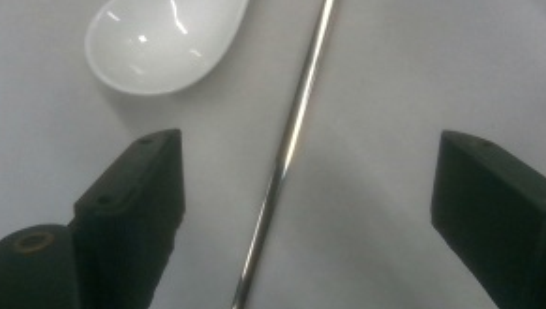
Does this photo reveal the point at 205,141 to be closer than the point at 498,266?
No

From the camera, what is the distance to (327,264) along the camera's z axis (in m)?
0.140

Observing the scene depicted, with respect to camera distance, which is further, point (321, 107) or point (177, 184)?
point (321, 107)

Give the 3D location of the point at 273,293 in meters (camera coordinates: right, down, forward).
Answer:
(0.000, 0.046, 0.140)

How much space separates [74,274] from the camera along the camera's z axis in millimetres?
60

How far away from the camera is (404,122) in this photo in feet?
0.466

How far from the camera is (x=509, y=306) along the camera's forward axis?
0.075m

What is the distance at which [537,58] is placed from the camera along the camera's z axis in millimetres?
142

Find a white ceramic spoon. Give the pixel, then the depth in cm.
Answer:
(164,23), 14.6 cm

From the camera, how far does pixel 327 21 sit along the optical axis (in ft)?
0.479

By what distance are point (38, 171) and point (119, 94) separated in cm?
4.0

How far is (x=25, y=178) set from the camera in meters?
0.147

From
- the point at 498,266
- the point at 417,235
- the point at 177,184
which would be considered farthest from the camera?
the point at 417,235

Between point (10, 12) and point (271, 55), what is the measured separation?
0.102 metres

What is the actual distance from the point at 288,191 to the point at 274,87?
0.123 feet

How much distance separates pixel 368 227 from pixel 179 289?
0.222ft

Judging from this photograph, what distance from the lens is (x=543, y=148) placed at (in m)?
0.139

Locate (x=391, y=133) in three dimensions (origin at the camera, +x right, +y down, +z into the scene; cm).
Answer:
(4.1, -0.7, 14.2)
